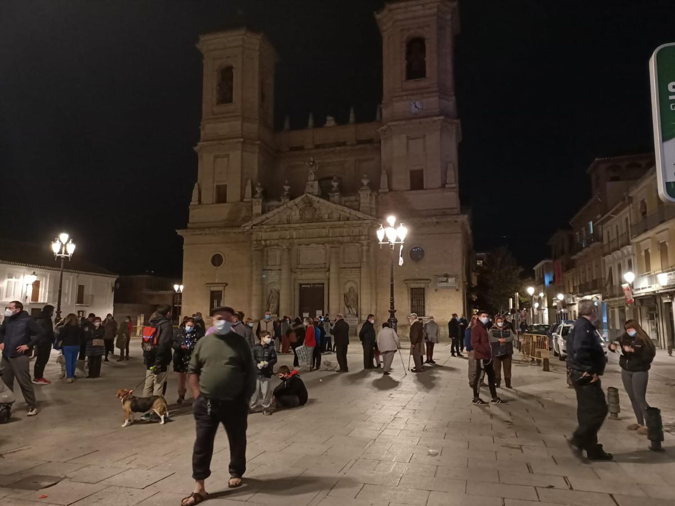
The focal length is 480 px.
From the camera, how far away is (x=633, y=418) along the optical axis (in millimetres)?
8109

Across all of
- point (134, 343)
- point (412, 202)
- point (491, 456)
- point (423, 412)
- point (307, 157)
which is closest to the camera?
point (491, 456)

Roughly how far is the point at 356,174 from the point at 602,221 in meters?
19.3

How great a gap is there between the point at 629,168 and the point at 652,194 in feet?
42.3

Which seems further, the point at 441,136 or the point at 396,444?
the point at 441,136

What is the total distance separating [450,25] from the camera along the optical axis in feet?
116

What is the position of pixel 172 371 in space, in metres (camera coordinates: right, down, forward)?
(-4.95, 3.57, 14.52)

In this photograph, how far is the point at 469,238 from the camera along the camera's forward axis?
143ft

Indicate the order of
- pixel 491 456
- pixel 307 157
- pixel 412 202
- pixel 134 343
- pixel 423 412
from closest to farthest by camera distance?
pixel 491 456, pixel 423 412, pixel 134 343, pixel 412 202, pixel 307 157

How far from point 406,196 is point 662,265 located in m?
15.5

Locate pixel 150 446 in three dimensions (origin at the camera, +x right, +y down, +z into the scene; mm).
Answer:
(-2446, 2526, 6332)

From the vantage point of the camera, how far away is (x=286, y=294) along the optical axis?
1362 inches

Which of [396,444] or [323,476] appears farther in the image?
[396,444]

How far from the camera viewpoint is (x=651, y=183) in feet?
88.9

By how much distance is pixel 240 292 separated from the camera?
35.9 metres

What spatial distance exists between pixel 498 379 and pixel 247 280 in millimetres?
26383

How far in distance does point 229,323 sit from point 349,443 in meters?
2.72

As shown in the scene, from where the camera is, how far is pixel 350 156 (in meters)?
38.3

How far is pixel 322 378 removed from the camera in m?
13.2

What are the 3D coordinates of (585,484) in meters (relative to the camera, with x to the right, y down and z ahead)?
(2.48, 2.32, 4.85)

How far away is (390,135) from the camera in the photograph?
114ft

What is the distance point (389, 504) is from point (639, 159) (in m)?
41.8

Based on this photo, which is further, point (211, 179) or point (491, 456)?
point (211, 179)
